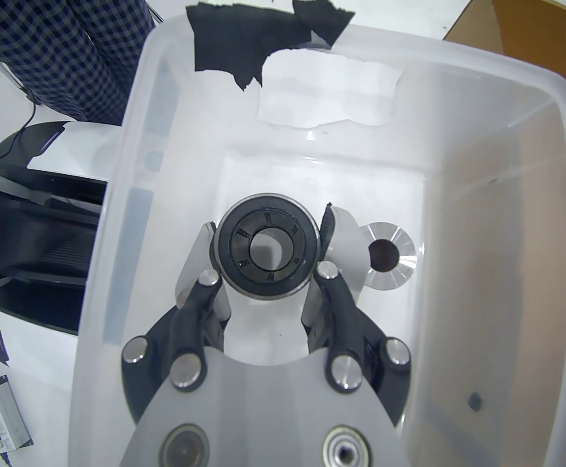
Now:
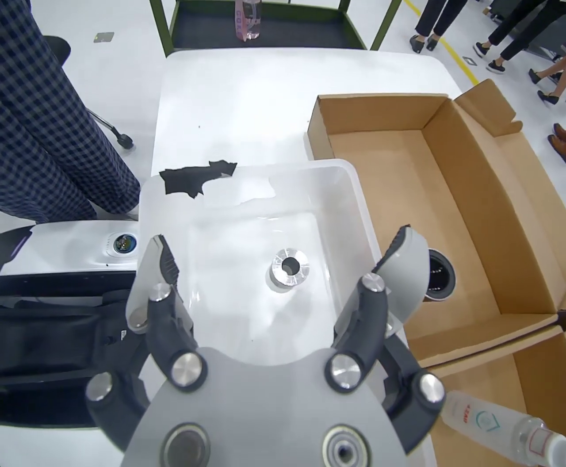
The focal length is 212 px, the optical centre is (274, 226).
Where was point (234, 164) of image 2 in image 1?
[347, 16]
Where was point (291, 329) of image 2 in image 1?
hidden
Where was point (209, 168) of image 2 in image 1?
[290, 16]
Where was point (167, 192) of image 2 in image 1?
[198, 65]
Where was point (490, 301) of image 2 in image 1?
out of view
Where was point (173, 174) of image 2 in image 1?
[212, 16]
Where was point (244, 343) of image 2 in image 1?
[269, 336]
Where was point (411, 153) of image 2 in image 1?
out of view
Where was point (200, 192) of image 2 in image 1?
[257, 77]
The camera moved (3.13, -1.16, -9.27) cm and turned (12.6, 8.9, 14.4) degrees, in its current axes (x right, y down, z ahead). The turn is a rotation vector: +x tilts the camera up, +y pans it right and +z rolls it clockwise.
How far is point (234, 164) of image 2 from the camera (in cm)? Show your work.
Match in image 1: (347, 16)
Lens distortion: too large to triangulate
Depth by eye ≈ 18.6 cm
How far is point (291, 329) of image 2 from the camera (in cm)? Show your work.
Match in image 1: hidden, so can't triangulate
Depth by eye ≈ 23.6 cm
